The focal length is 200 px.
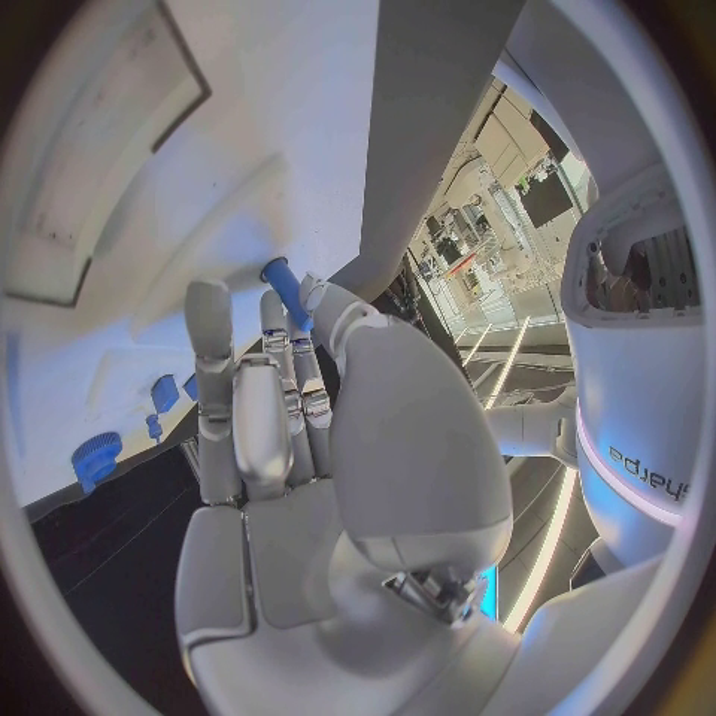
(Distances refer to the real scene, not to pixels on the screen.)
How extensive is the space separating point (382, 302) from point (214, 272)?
0.634m

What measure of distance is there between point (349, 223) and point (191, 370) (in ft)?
0.582

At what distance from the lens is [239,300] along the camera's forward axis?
0.131 m

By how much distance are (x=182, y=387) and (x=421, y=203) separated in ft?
1.064

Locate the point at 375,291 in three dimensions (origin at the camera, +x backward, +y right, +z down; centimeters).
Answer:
(-52.8, 6.6, -14.1)

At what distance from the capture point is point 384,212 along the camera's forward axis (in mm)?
187

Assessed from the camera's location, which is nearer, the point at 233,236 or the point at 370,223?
the point at 233,236

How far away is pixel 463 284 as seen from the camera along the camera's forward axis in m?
2.666

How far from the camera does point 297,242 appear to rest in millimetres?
131

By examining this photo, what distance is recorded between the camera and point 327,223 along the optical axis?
13.8cm

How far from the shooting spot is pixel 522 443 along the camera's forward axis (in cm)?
30.4

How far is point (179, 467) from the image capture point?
24.32 inches

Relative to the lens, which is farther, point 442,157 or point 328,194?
point 442,157

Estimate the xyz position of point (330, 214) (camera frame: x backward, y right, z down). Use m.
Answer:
(-0.131, -0.015, -0.083)

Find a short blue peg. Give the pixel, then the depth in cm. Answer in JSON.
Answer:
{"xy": [282, 291], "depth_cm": 12.3}

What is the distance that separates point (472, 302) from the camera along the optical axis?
8.946 ft

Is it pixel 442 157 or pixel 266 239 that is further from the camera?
pixel 442 157

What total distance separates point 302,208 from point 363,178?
0.051 meters
